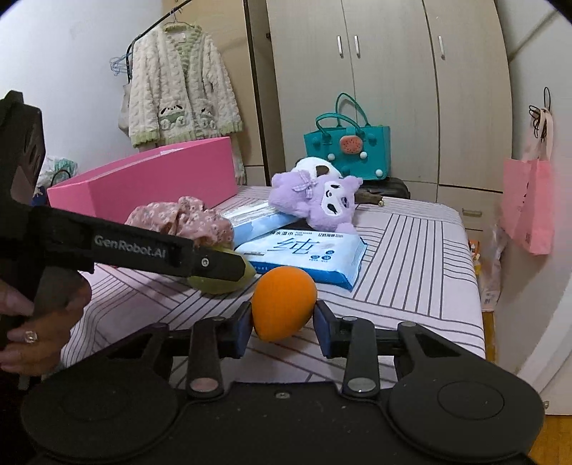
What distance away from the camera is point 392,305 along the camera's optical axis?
18.6cm

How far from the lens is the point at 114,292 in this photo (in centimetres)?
23.3

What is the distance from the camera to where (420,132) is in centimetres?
90.6

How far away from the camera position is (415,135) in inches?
36.30

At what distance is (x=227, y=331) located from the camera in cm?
10.4

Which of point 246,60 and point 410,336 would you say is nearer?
point 410,336

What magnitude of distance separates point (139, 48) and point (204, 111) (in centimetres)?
47.0

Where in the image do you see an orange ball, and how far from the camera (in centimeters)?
[284,302], 13.5 centimeters

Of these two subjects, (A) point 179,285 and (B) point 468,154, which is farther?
(B) point 468,154

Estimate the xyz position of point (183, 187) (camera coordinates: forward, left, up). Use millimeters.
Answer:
(367, 143, 88)

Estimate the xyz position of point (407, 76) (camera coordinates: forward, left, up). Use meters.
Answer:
(0.818, -0.506, 0.687)

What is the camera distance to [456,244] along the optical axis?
9.99 inches

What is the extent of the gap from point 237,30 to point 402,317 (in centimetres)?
153.6

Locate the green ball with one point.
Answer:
(218, 284)

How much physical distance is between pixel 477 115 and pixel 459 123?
0.095m

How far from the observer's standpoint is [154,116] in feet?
3.102

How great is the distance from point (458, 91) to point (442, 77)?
0.082 meters

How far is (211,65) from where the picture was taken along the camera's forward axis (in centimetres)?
106.5

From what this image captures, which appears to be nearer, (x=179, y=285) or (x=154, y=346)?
(x=154, y=346)
